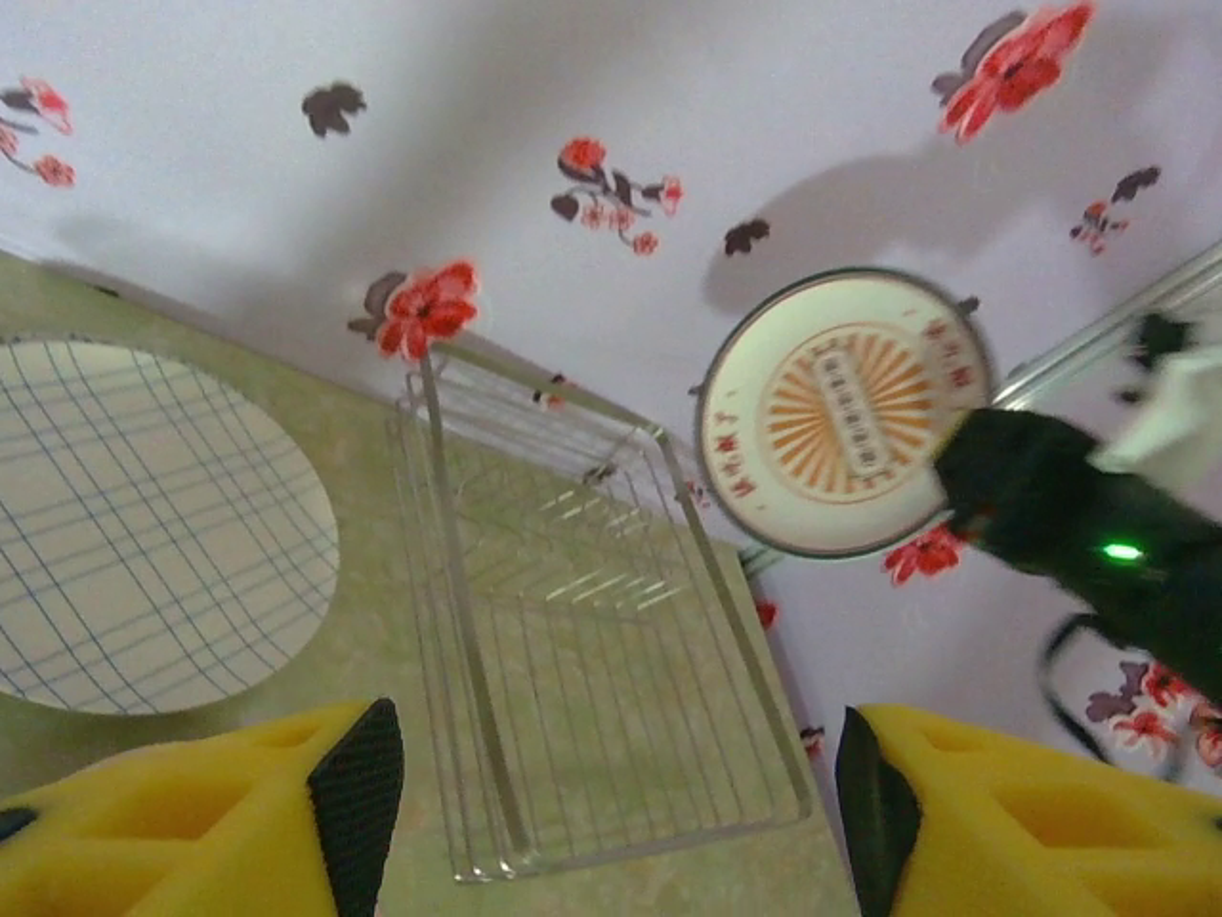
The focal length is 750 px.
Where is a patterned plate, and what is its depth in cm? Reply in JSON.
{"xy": [833, 392], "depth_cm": 46.3}
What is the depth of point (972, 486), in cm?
33.9
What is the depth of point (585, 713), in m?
0.65
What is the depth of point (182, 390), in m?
0.52
